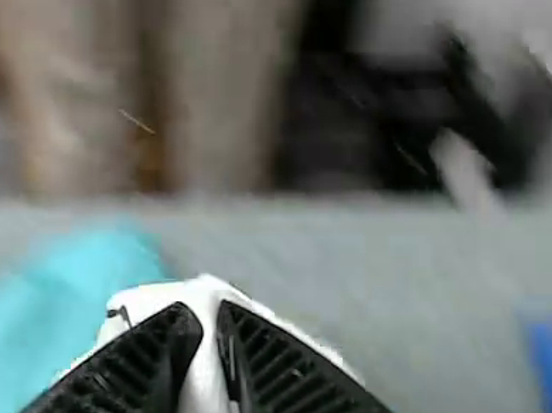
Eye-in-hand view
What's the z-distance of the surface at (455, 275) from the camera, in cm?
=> about 51.7 cm
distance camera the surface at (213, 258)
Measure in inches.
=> about 21.1 in
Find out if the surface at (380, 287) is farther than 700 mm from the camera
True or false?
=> false
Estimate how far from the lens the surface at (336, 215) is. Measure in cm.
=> about 56.7 cm
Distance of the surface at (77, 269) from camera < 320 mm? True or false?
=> false
